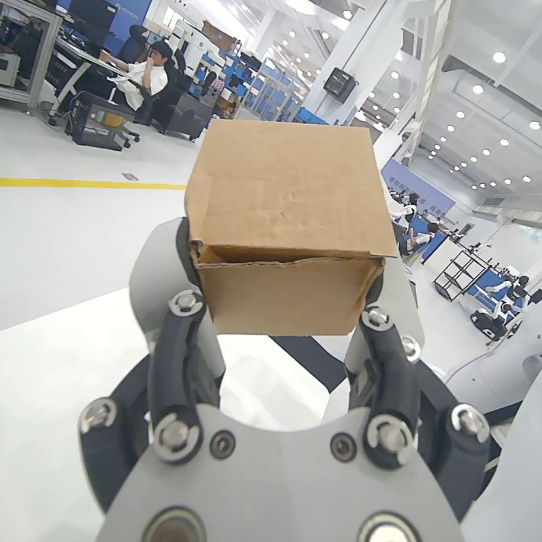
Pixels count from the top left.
the carton located at [285, 215] length: 10.2 cm
the carton located at [285, 215] width estimate: 7.2 cm
the carton located at [285, 215] distance to camera: 10.3 cm
